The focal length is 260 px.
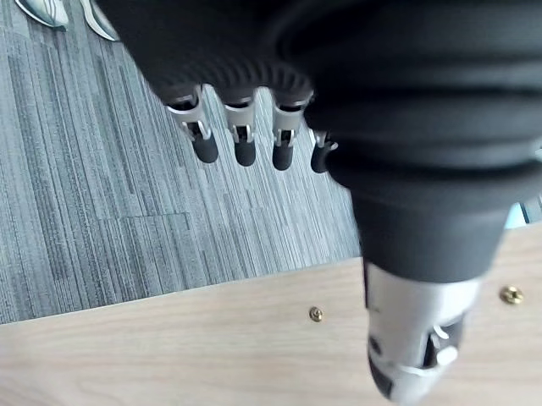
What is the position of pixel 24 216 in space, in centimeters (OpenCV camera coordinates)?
(-53.0, 1.2, 53.1)

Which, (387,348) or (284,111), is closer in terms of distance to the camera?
(387,348)

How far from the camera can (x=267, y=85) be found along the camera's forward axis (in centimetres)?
8.1

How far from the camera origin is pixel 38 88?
62.9cm

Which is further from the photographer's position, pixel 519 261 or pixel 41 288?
pixel 41 288

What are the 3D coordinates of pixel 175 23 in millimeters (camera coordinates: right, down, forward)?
(-24, -44, 60)

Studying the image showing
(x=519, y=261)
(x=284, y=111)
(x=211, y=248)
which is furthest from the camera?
(x=211, y=248)

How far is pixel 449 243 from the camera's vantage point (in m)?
0.05

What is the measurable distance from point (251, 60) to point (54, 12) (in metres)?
0.97

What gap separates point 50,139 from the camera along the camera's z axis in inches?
24.43

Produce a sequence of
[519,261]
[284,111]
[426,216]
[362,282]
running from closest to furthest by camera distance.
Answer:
[426,216] → [519,261] → [362,282] → [284,111]

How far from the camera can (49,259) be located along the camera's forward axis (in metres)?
0.55

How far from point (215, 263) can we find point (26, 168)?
2.028ft

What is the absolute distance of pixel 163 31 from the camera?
0.209ft

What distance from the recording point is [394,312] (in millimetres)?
61

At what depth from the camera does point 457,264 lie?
0.05 m

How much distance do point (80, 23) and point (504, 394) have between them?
115.6 centimetres

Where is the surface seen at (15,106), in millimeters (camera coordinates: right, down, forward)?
(-600, -236, 574)

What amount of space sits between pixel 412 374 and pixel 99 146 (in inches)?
34.69

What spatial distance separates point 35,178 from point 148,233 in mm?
294

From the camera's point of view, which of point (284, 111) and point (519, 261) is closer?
point (519, 261)

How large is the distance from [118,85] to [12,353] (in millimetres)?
840

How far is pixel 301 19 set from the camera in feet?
0.16
